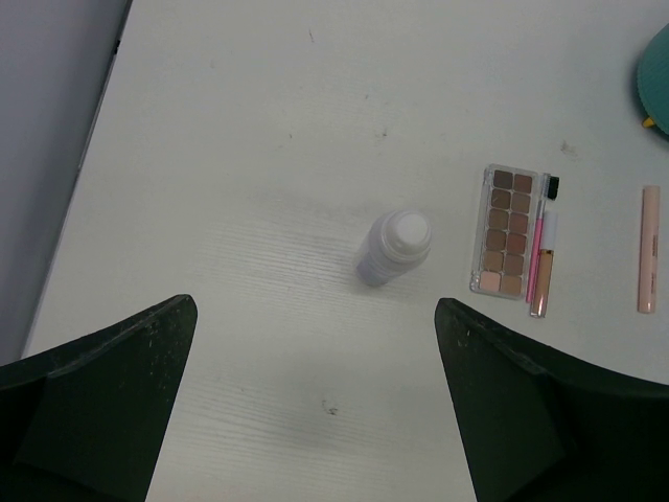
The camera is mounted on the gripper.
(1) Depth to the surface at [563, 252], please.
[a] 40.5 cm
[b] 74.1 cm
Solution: a
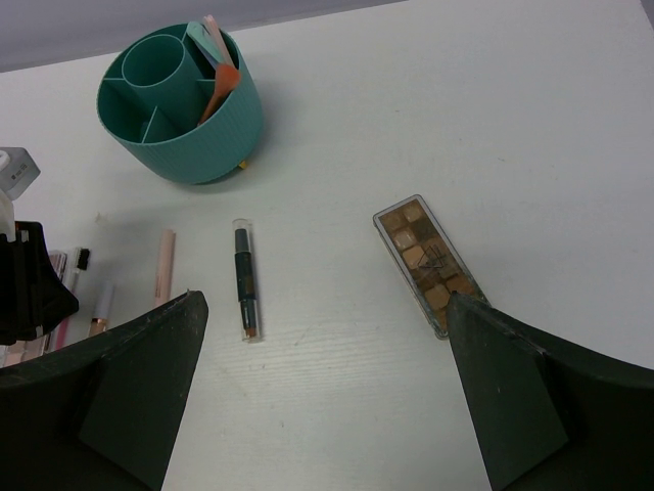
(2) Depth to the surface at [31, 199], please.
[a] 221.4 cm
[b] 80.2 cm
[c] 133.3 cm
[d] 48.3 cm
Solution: d
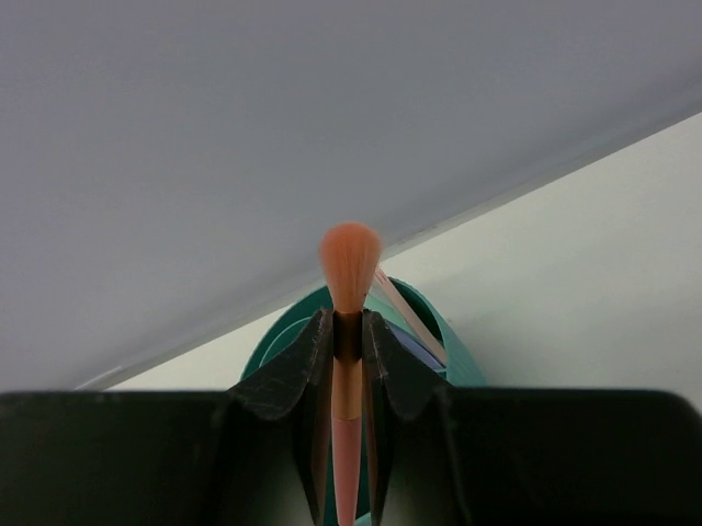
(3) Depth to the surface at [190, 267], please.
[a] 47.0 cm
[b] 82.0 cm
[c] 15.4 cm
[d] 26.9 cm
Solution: a
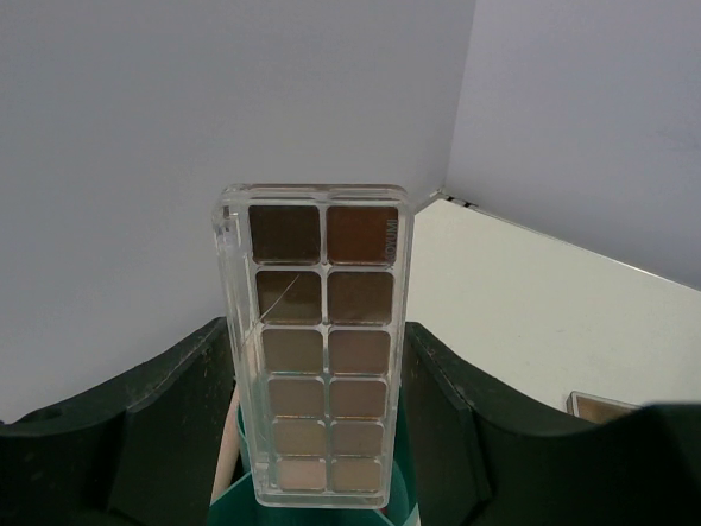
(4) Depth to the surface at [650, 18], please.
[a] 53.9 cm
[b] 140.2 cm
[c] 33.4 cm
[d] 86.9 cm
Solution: a
